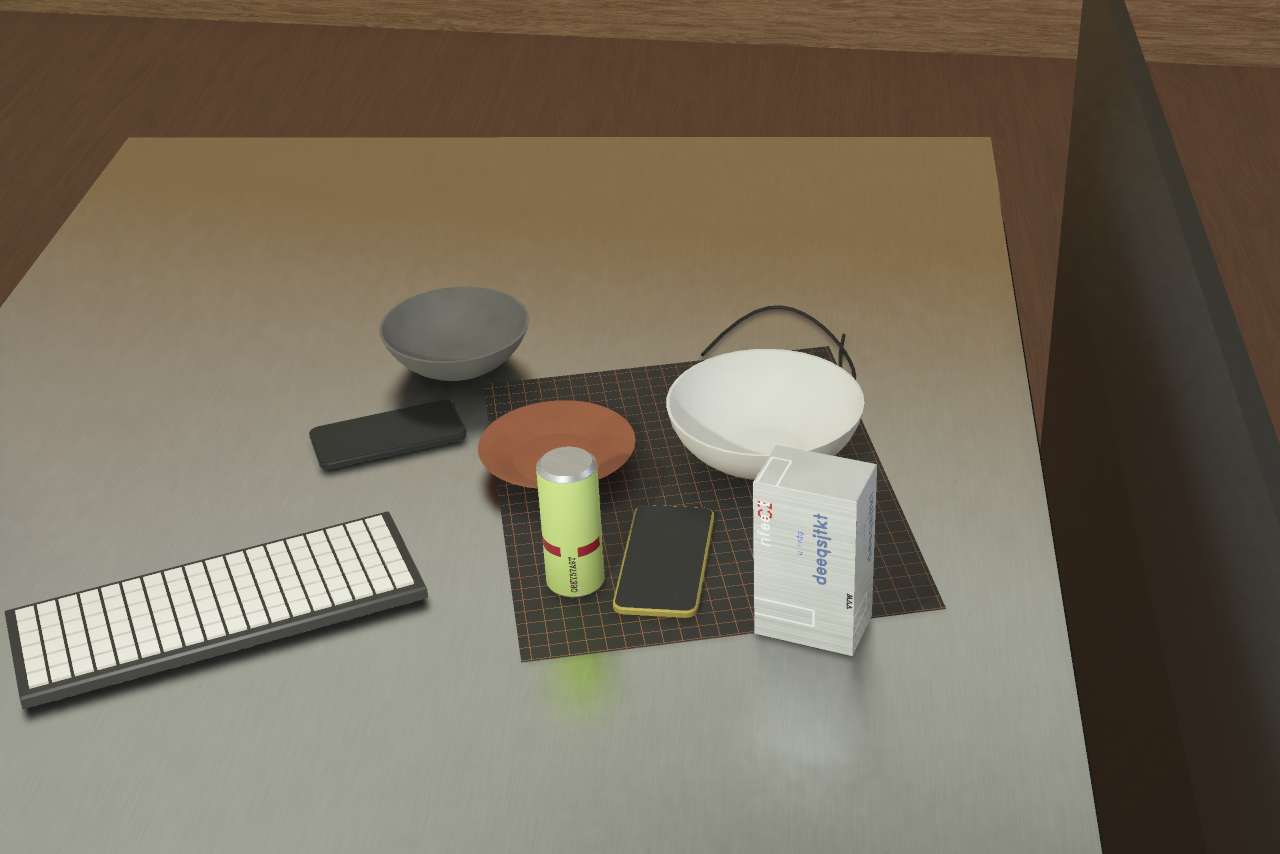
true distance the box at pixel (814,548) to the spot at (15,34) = 3.99 m.
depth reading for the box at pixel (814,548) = 1.53 m.
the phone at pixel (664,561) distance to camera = 1.68 m.
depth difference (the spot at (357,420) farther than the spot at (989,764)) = 0.44 m.
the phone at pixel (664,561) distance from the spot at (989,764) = 0.37 m.
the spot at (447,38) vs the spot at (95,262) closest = The spot at (95,262).
